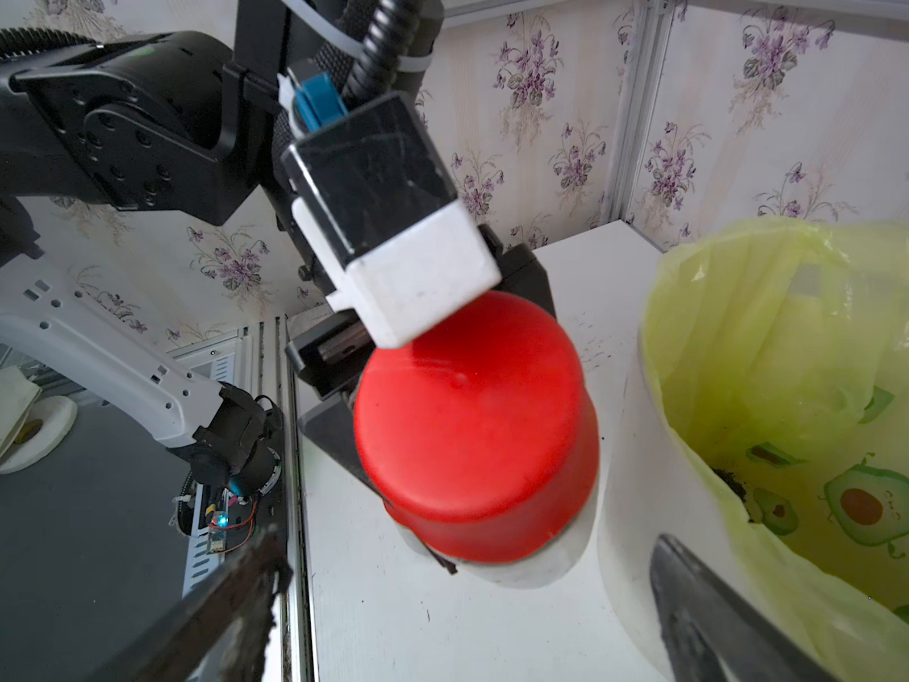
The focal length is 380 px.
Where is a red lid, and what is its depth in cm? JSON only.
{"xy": [474, 410], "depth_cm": 9.7}
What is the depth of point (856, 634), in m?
0.129
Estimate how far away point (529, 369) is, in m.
0.100
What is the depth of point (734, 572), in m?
0.156
